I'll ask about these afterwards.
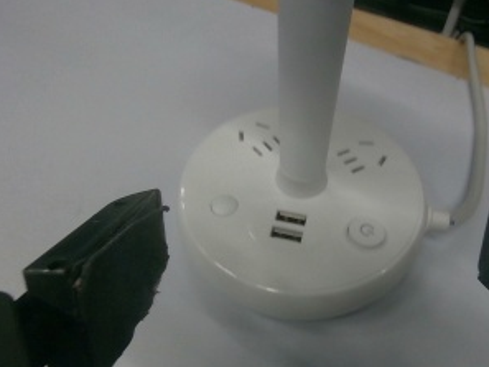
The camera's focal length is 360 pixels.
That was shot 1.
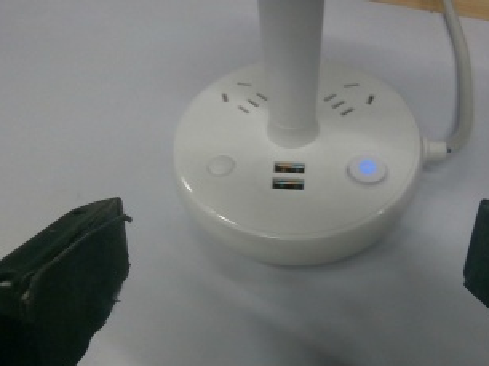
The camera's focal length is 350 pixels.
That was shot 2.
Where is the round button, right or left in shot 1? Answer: right
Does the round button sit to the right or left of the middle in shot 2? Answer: right
